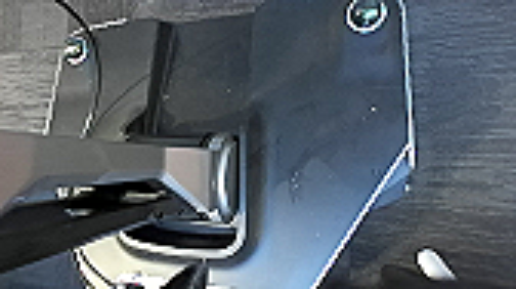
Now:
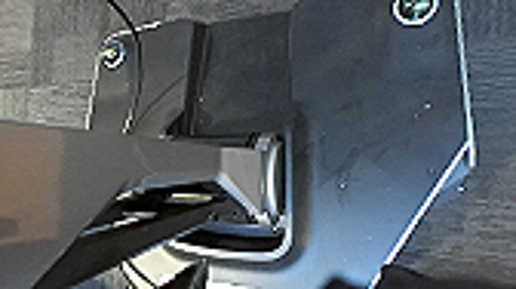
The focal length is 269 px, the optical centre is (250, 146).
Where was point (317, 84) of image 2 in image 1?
[275, 86]
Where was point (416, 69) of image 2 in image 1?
[365, 74]
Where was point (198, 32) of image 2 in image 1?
[163, 31]
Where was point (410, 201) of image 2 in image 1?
[355, 199]
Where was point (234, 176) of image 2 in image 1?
[179, 175]
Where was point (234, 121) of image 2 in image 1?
[196, 121]
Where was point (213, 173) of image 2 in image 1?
[155, 172]
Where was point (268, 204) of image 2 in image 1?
[219, 201]
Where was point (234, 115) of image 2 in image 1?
[196, 115]
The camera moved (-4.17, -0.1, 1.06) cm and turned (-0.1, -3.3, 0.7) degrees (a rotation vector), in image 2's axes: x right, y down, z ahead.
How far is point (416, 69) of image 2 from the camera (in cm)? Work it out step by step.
In image 1: (365, 74)
Lens distortion: small
Without the rotation = (365, 74) rotated by (0.1, 3.3, -0.7) degrees = (383, 70)
Shift in x = 383 - 416 = -33 px
Pixels from centre = 383 - 250 = 133 px
Depth = (focal length * move right - pixels from centre * move ahead) / shift = (269 * (-4.17) - 133 * 1.06) / (-33) = (-1121.73 - 140.98) / (-33) = -1262.71 / (-33) = 38.3 cm
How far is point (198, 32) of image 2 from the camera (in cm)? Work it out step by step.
In image 1: (163, 31)
Lens distortion: small
Without the rotation = (163, 31) rotated by (0.1, 3.3, -0.7) degrees = (178, 33)
Shift in x = 178 - 198 = -20 px
Pixels from centre = 178 - 250 = -72 px
Depth = (focal length * move right - pixels from centre * move ahead) / shift = (269 * (-4.17) - (-72) * 1.06) / (-20) = (-1121.73 - (-76.32)) / (-20) = -1045.41 / (-20) = 52.3 cm
